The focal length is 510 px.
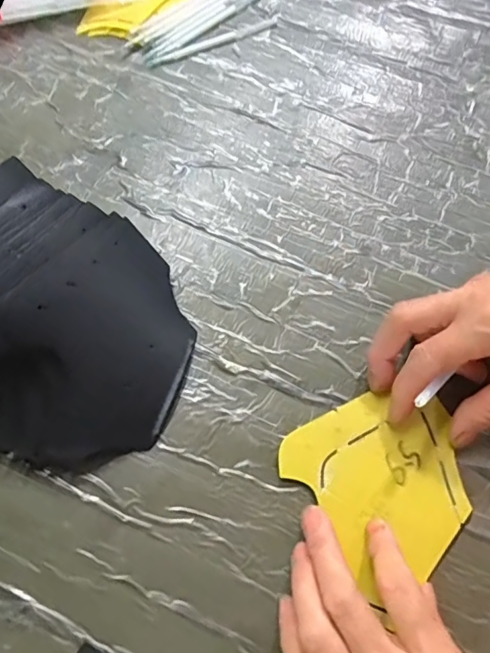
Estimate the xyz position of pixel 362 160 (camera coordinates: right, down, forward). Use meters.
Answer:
(0.086, -0.122, 0.370)

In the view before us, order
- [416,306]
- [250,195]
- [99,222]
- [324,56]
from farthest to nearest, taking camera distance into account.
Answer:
[324,56]
[250,195]
[99,222]
[416,306]

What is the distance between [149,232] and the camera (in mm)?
349

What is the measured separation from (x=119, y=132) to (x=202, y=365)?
0.625ft

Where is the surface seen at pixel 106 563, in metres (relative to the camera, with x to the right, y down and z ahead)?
(-0.076, 0.130, 0.284)

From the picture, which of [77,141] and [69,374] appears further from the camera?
[77,141]

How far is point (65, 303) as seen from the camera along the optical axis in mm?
281

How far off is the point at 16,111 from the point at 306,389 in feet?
0.984

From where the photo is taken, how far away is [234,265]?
34.3 centimetres

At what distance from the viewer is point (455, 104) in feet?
1.259

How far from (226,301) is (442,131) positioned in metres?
0.210

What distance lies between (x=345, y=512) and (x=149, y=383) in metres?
0.134

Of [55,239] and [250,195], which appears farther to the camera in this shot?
[250,195]

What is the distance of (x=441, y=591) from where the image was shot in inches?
10.99

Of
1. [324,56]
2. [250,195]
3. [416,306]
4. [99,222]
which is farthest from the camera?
[324,56]

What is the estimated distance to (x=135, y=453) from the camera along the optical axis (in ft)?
0.995

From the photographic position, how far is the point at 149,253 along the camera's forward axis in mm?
325

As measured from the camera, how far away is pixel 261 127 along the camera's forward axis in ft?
1.243

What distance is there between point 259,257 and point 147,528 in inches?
7.10

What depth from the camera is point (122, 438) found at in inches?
11.74

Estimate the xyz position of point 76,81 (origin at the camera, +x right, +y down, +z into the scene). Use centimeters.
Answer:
(-13.2, -19.1, 39.1)

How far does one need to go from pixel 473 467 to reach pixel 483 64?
310 millimetres

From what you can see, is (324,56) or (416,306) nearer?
(416,306)
